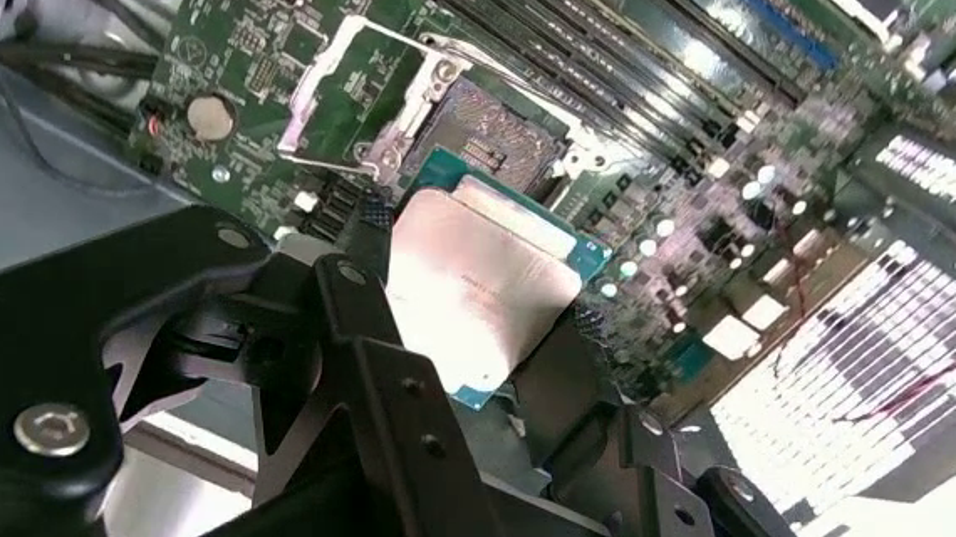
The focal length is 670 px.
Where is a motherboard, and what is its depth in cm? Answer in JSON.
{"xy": [671, 89], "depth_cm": 28.6}
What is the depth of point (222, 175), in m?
0.315
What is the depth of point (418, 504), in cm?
6.9
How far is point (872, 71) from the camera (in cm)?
24.0
